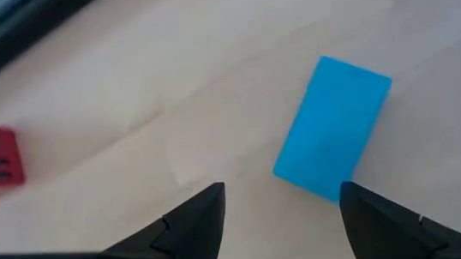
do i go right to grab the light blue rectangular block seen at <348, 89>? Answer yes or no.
yes
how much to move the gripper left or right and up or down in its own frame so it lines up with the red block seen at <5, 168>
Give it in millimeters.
186 mm to the left / 25 mm down
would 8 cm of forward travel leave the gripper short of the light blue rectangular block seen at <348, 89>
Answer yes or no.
no
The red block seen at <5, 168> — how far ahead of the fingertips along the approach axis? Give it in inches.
3.0 in
